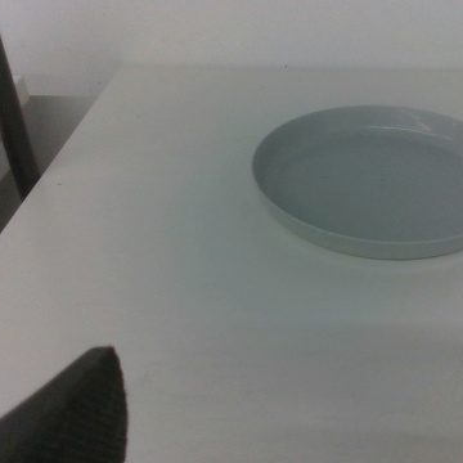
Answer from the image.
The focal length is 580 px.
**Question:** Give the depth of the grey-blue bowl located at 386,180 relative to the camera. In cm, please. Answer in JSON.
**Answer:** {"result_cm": 42.3}

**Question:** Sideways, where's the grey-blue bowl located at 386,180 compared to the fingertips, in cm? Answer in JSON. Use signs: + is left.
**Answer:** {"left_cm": -6.8}

